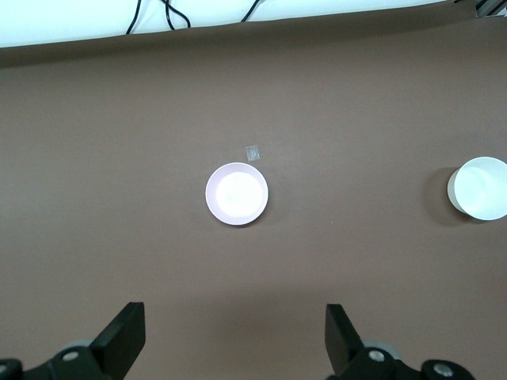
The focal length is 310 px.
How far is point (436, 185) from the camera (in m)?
0.611
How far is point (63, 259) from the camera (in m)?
0.633
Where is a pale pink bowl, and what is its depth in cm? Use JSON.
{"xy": [236, 194], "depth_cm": 62.7}
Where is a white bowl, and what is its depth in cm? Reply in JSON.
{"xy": [481, 188], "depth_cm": 60.2}
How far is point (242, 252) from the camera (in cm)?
61.9
